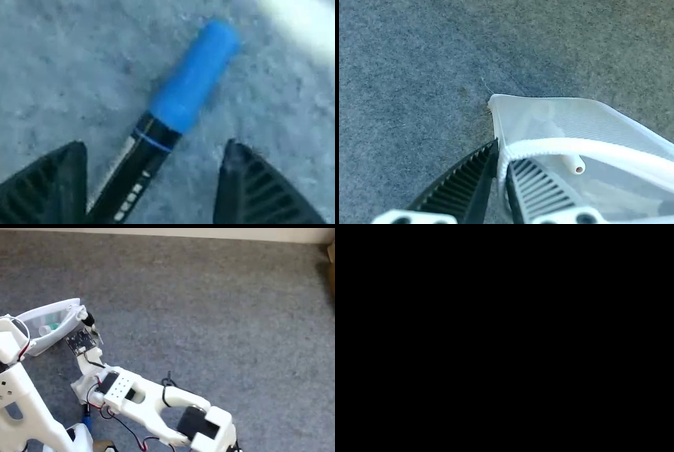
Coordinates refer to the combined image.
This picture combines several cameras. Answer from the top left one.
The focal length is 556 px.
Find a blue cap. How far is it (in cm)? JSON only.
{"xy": [178, 93], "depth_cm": 12.4}
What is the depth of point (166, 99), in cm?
12.5
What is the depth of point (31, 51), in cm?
14.0
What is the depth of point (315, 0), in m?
0.126
